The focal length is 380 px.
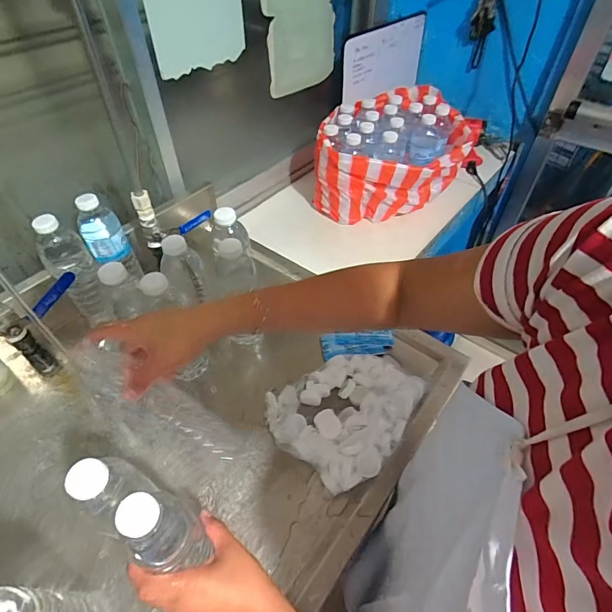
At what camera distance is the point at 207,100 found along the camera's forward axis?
1.026 m

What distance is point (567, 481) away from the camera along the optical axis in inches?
8.25

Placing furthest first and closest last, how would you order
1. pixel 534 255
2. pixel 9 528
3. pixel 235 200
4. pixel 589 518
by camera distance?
pixel 235 200, pixel 9 528, pixel 534 255, pixel 589 518

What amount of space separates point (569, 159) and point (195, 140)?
1754 mm

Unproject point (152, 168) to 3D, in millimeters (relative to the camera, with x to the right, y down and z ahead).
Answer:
(-312, -280, 774)

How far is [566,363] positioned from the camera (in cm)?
24.3

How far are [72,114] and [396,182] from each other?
2.298 feet

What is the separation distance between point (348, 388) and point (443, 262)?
265 mm

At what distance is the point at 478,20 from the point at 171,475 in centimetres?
131.8

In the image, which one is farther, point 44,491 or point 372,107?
point 372,107

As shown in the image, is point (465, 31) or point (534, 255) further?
point (465, 31)

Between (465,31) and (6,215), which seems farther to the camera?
(465,31)

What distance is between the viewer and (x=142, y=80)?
65.4 centimetres

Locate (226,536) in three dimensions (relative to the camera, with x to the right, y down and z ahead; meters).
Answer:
(-0.080, 0.233, 0.386)

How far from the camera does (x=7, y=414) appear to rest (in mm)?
581

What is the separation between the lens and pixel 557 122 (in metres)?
1.052

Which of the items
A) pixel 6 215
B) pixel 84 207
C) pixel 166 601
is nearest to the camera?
pixel 166 601

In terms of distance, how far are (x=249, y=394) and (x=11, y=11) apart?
78.1cm

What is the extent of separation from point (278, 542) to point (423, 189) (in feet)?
2.489

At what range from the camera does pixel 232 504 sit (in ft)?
1.622

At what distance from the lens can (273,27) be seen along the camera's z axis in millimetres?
785

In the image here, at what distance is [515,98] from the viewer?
1.116 metres

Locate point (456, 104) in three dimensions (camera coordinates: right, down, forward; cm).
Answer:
(49.1, -65.8, 124.4)
